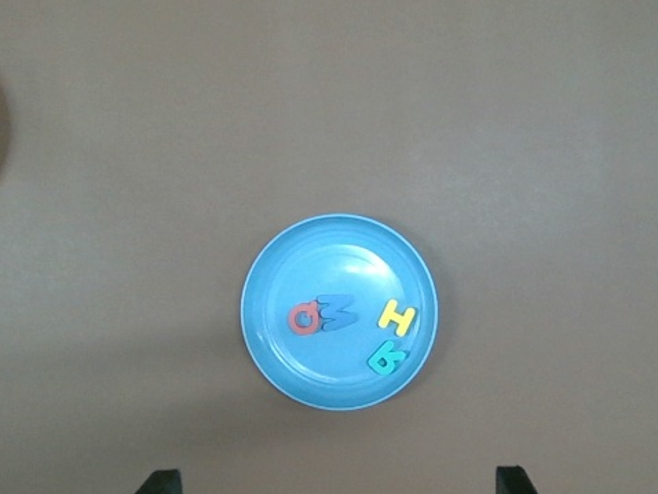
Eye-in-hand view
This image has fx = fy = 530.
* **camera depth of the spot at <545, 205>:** 533 millimeters
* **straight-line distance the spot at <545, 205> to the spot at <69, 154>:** 500 millimeters
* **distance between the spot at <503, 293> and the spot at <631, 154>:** 193 millimeters
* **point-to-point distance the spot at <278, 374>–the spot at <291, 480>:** 120 millimeters
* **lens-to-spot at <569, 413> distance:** 526 millimeters
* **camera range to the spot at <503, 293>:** 536 millimeters
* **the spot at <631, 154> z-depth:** 524 millimeters
